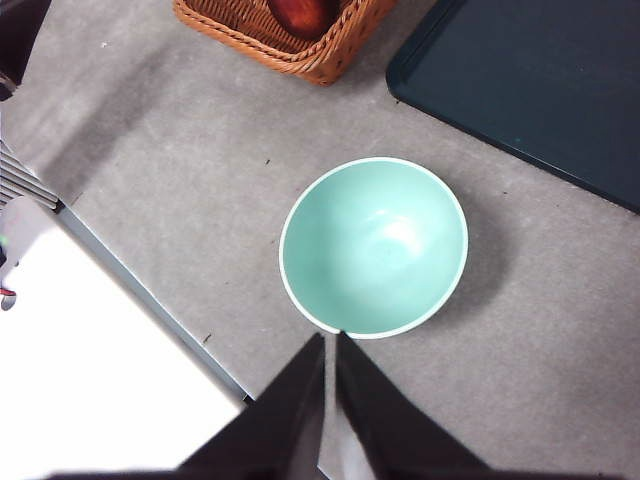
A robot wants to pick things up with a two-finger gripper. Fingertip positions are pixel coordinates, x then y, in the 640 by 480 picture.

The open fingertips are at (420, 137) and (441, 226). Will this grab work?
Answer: No

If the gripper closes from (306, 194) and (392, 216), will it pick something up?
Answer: No

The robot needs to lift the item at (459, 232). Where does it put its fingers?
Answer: [[398, 302], [411, 350]]

